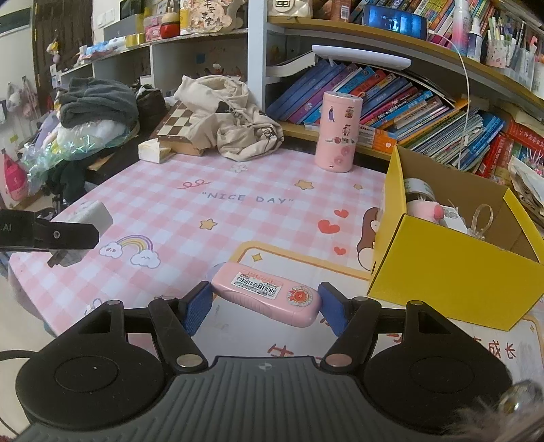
Prompt: What distance is the spot at pixel (x=107, y=279) from the camera at in millimeters?
Response: about 276 mm

Prompt: At what distance from the camera does the spot at pixel (x=188, y=241) appear in millimeters?
Response: about 338 mm

Prompt: I'm wondering how far the spot at pixel (x=185, y=252) is from the spot at pixel (x=64, y=133). In millimeters, please.
Response: about 464 mm

